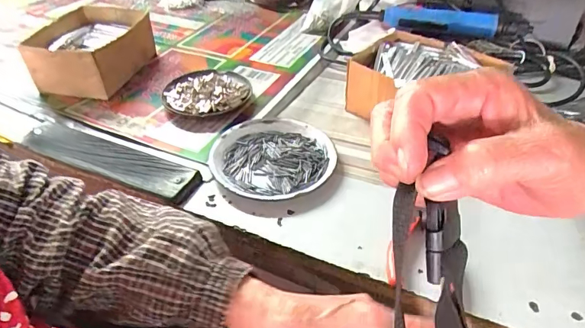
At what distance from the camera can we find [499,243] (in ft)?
1.238

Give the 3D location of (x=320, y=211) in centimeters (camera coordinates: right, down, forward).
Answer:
(2.7, 4.7, 42.0)

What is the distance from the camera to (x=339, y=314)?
0.280 metres

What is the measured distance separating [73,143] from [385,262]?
37.4cm

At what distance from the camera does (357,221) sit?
0.407 m

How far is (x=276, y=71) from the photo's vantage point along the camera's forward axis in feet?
2.092

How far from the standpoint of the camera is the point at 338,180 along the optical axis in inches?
17.74

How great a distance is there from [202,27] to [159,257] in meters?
0.584

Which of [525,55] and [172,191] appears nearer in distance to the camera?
[172,191]

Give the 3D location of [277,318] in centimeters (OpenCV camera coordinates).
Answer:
(-1.0, 10.0, 27.6)

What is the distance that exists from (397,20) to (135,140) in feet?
1.424

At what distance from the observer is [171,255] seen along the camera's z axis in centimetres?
29.7

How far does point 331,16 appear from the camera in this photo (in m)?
0.714

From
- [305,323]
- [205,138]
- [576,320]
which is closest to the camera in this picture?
[305,323]

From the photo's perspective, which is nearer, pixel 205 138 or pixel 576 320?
pixel 576 320

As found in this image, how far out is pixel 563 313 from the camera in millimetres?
332

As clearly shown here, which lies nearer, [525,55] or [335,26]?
[525,55]

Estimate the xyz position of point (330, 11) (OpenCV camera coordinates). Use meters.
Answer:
(0.065, -0.265, 0.739)

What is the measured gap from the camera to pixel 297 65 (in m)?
0.643

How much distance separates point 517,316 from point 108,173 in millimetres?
404

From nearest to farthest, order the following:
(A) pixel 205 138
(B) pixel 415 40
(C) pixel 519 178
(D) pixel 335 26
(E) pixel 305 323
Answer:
(C) pixel 519 178 < (E) pixel 305 323 < (A) pixel 205 138 < (B) pixel 415 40 < (D) pixel 335 26

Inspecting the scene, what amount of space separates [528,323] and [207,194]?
0.307 m

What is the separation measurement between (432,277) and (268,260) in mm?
214
